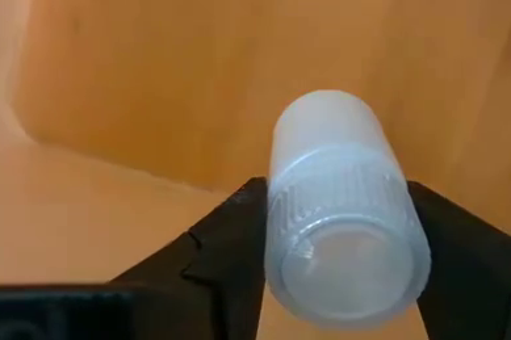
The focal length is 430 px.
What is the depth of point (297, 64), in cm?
15.0
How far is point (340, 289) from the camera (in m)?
0.083
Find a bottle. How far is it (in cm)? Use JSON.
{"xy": [335, 212], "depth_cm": 7.9}
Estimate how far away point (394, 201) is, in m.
0.084
